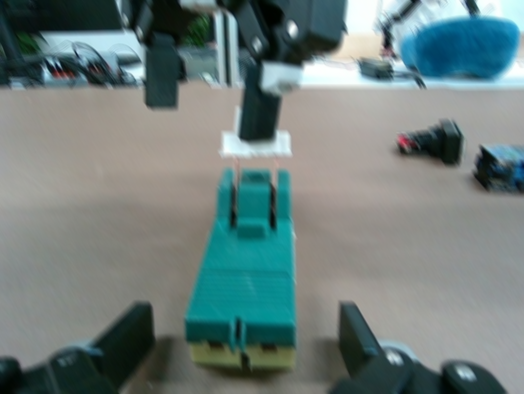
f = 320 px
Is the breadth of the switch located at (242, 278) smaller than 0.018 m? No
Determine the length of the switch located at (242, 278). Approx. 0.103 m
